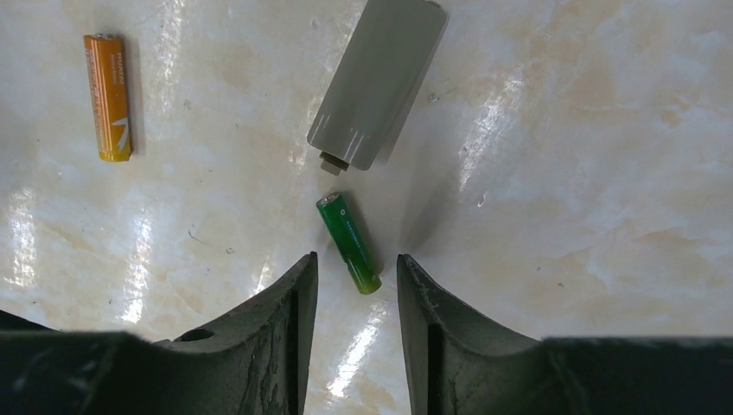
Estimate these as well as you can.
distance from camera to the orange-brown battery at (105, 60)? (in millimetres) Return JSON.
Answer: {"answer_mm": 123}
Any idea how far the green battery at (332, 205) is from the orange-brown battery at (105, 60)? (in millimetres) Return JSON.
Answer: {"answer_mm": 90}
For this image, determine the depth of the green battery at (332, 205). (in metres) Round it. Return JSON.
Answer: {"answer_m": 0.14}
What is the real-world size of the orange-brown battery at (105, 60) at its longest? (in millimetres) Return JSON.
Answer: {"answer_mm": 43}
